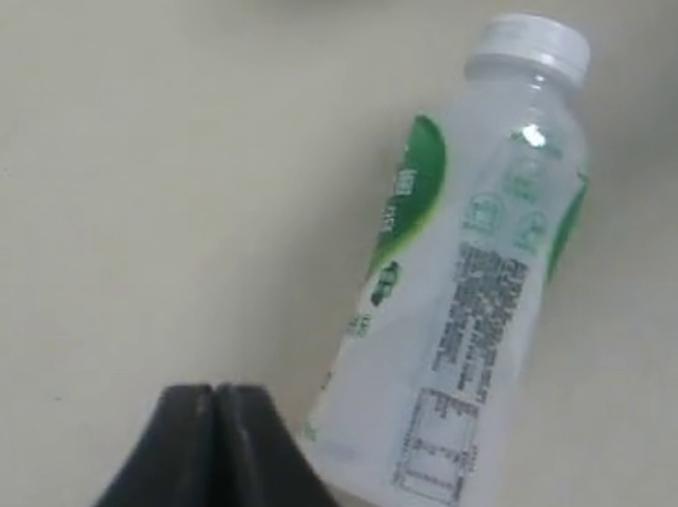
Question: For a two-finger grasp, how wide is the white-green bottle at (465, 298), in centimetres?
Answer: 5.5 centimetres

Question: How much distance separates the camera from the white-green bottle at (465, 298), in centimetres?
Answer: 28.7 centimetres

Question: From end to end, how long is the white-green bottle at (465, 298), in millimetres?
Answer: 174 millimetres

